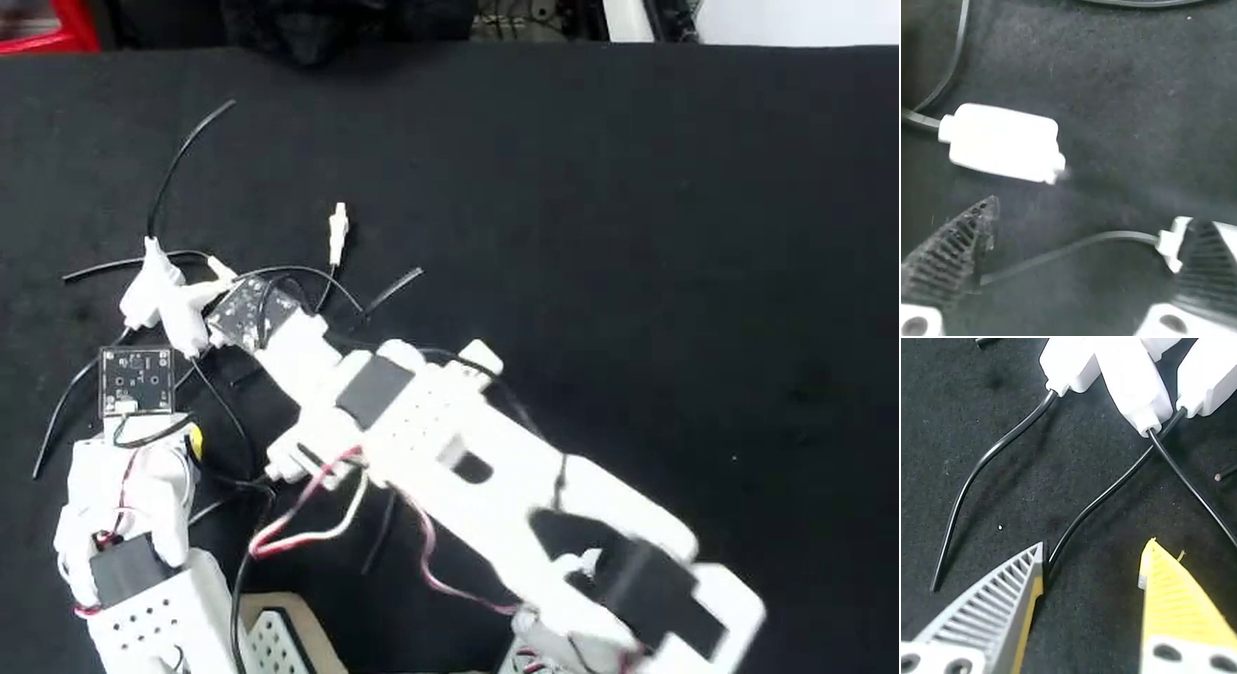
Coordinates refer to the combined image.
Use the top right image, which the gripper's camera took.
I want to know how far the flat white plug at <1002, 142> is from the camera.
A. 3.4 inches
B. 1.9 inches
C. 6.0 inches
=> C
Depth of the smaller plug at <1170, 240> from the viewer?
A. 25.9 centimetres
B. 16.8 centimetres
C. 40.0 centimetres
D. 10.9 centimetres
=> B
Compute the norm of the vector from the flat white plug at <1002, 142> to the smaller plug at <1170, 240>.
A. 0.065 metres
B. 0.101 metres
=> B
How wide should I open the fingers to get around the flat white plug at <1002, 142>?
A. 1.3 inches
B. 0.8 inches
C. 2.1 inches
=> A
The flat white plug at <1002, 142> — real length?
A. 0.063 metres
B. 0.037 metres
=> A
